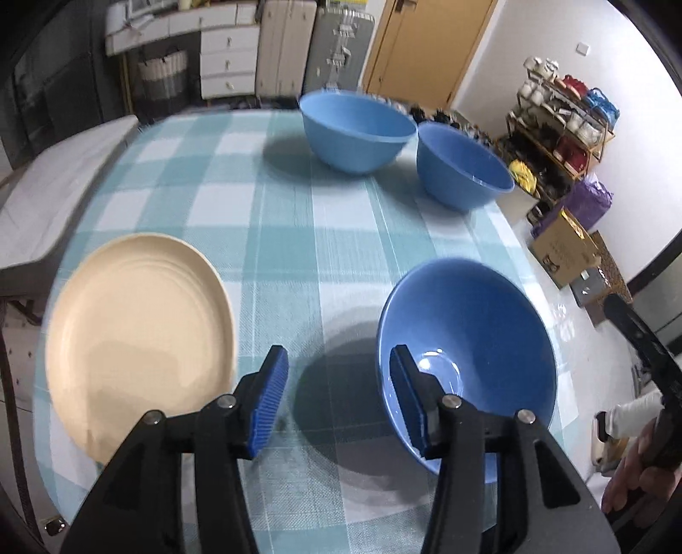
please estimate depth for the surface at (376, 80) 1688 millimeters
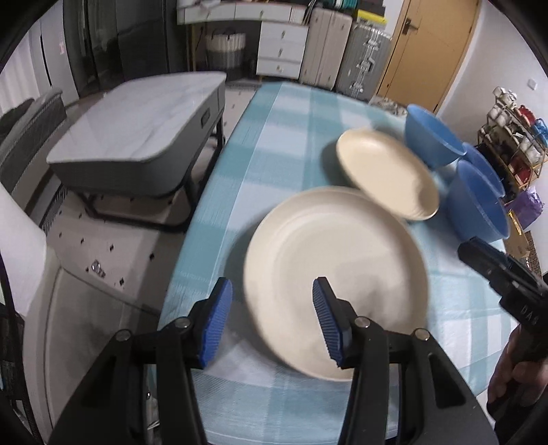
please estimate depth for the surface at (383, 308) 183 millimeters
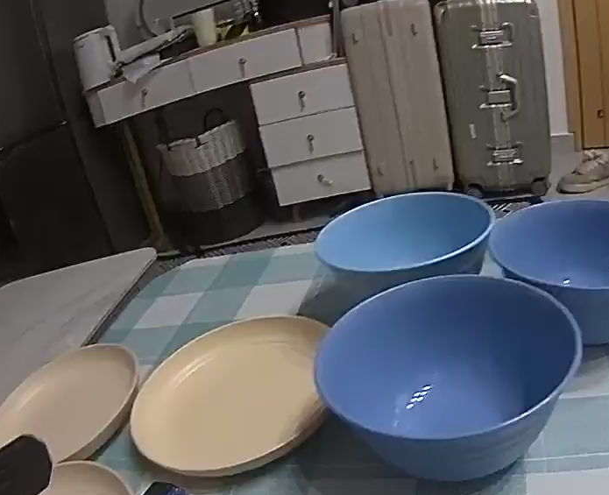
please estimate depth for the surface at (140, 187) 2225 millimeters
